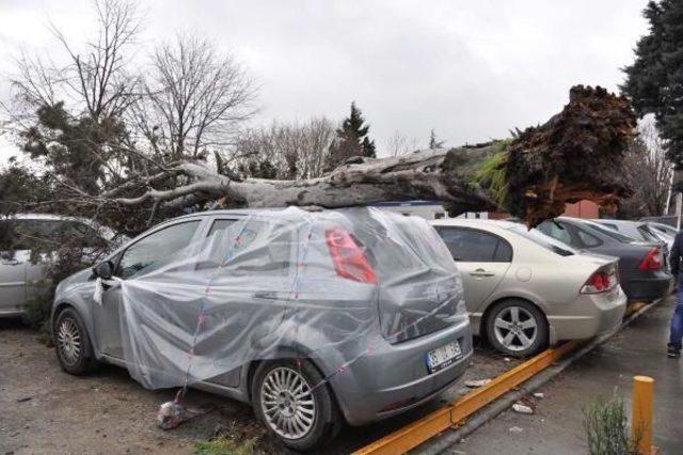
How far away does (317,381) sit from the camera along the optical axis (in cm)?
383

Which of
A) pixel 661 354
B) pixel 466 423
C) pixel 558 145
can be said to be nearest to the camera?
pixel 558 145

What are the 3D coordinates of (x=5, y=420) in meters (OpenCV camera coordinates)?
(-2.59, 1.49, 4.60)

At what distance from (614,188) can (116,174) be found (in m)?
6.81

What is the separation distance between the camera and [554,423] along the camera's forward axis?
4.91 m

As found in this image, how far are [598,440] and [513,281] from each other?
3.28 m

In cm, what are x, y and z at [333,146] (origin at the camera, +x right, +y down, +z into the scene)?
(-46, -462, 3412)

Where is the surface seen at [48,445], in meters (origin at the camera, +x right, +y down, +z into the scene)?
(-2.04, 1.52, 4.13)

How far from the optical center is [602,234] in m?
8.88

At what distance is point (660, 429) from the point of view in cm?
475

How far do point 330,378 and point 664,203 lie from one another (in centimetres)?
4084

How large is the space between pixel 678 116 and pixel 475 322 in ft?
71.6

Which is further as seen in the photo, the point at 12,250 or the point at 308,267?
the point at 12,250

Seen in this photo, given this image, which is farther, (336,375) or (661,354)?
(661,354)

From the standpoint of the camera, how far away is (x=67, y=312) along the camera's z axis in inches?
225

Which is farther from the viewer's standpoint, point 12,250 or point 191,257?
point 12,250

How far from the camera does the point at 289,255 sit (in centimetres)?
417

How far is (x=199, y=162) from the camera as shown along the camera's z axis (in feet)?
26.9

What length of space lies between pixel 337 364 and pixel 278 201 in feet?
8.97

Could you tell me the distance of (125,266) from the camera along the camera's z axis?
5312 millimetres

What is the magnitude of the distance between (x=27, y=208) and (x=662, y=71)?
25998 millimetres

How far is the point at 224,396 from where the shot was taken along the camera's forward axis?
180 inches

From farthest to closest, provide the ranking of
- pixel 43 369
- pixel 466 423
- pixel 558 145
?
1. pixel 43 369
2. pixel 466 423
3. pixel 558 145
